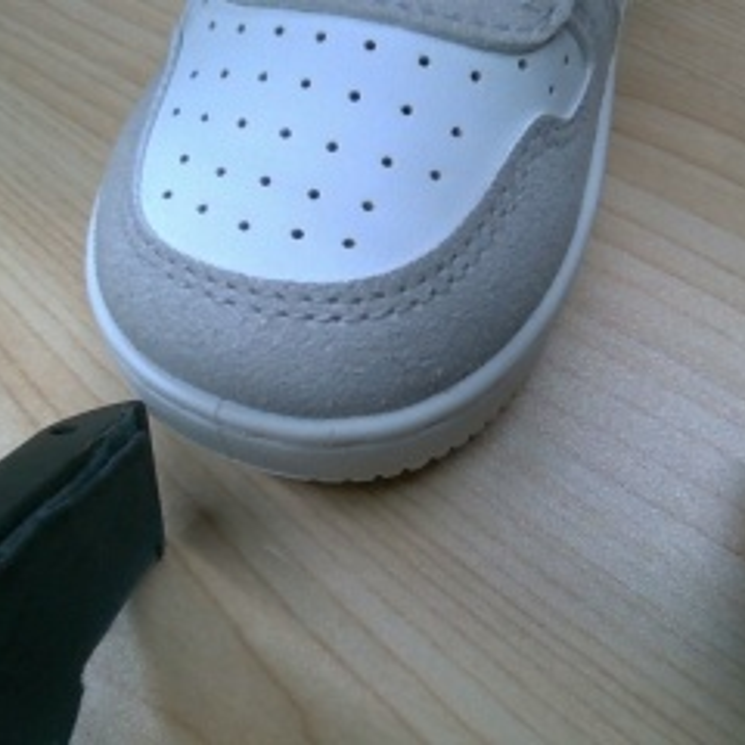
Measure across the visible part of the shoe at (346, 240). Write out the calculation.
Actual span ≈ 7.2 cm
Opposite edges: (88, 240), (585, 240)
Apparent span = 585 − 88 = 497 px
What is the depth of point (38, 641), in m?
0.06
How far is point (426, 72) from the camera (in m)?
0.09
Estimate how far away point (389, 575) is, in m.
0.10
